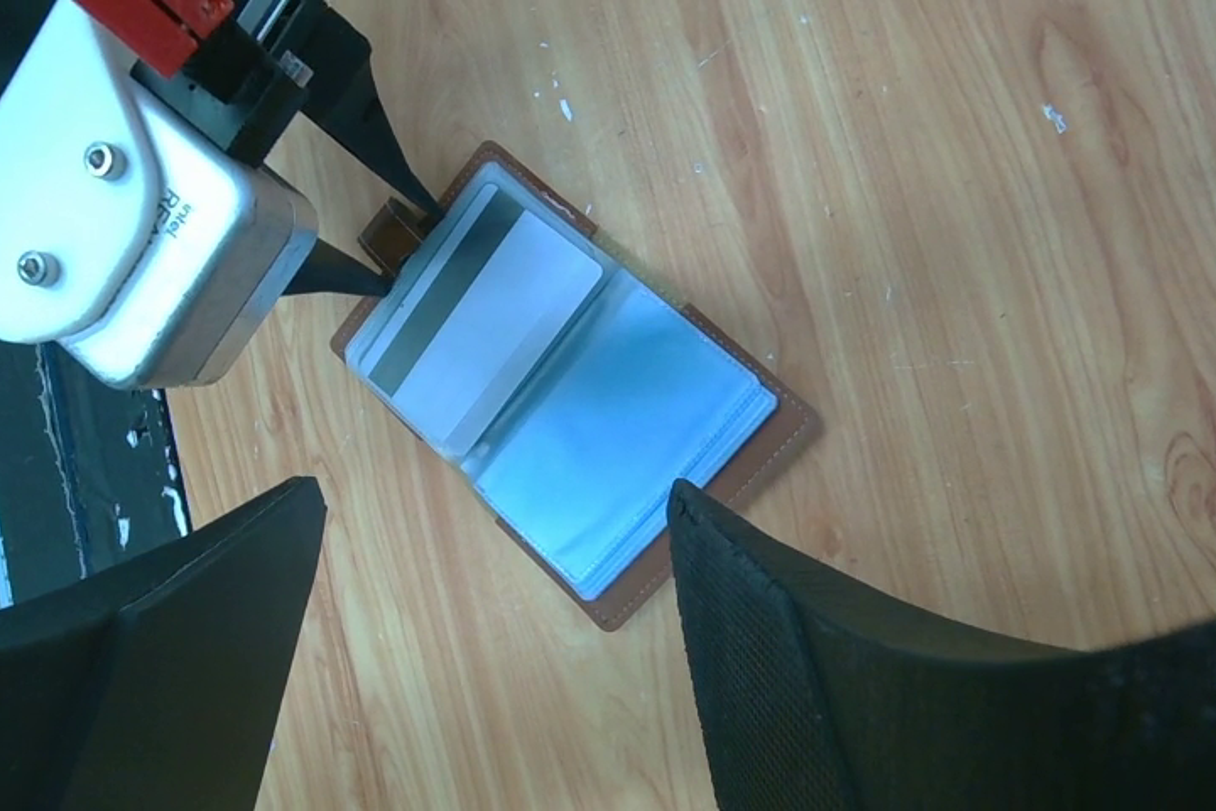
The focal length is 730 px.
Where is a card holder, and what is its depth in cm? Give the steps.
Pixel: (608, 570)
Opposite edges: (457, 463), (639, 282)
Size in pixels = √((639 − 457)² + (463 − 282)²) = 257 px
True size ≈ 9.3 cm
Depth = focal length × true size / size in pixels = 730 × 9.3 / 257 = 26.4 cm
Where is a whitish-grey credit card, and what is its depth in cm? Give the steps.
Pixel: (504, 286)
Opposite edges: (402, 415), (548, 225)
Size in pixels = √((548 − 402)² + (415 − 225)²) = 240 px
True size ≈ 8.8 cm
Depth = focal length × true size / size in pixels = 730 × 8.8 / 240 = 26.8 cm
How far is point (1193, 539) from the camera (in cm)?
20.3
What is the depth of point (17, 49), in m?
0.15
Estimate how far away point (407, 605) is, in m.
0.29
